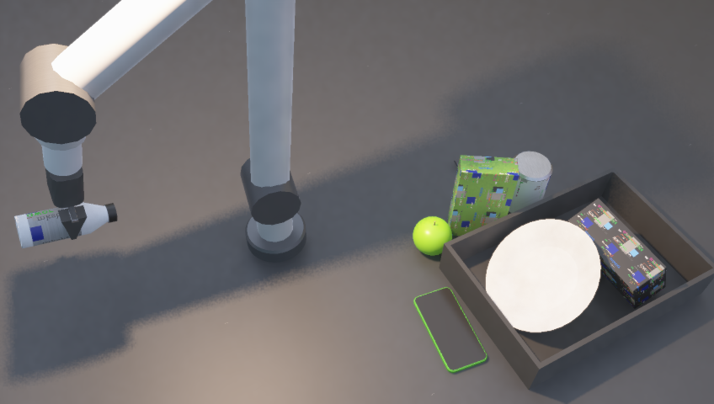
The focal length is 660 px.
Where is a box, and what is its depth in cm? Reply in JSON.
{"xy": [621, 254], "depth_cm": 108.3}
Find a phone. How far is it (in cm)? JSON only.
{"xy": [450, 330], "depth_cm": 110.0}
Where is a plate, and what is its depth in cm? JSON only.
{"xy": [543, 274], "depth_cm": 112.4}
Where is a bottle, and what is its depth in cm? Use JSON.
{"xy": [53, 228], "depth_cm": 99.4}
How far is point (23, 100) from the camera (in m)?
0.765
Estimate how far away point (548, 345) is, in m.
1.091
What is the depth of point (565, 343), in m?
1.094
